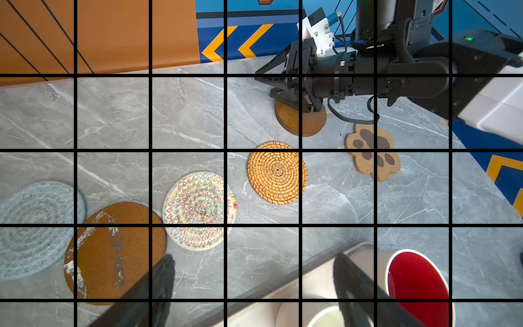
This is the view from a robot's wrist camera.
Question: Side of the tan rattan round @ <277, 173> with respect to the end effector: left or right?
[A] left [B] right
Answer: B

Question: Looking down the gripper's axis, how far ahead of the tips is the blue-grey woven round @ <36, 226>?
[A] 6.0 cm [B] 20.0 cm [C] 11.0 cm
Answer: C

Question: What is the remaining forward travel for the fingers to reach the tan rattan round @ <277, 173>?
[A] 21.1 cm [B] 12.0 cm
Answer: A

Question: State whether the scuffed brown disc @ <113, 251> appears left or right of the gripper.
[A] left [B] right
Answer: A

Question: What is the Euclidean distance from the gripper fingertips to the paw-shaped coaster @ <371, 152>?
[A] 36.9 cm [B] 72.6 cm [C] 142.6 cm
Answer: A

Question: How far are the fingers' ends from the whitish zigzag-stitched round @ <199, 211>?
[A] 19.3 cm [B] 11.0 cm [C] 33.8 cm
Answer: A

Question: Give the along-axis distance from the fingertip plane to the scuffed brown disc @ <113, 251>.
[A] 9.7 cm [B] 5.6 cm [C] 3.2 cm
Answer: A

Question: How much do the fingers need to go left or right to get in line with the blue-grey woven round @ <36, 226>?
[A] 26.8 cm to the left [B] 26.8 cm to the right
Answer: A

